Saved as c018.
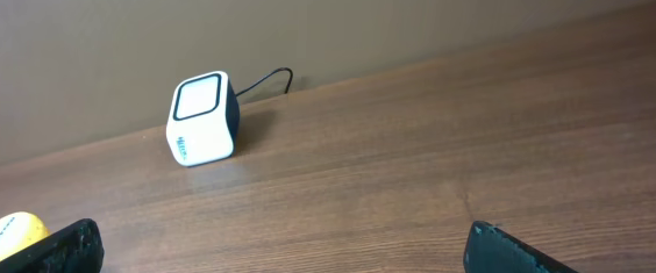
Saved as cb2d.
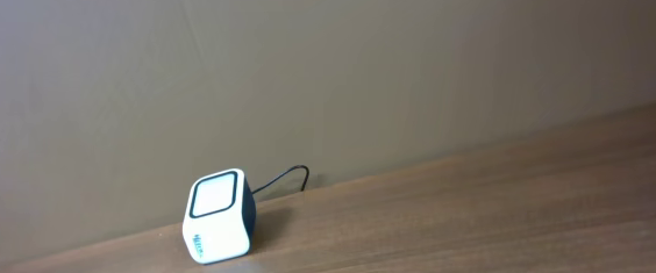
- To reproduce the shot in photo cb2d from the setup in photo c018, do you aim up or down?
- up
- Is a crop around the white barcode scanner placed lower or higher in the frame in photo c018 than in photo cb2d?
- higher
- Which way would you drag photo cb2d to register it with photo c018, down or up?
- up
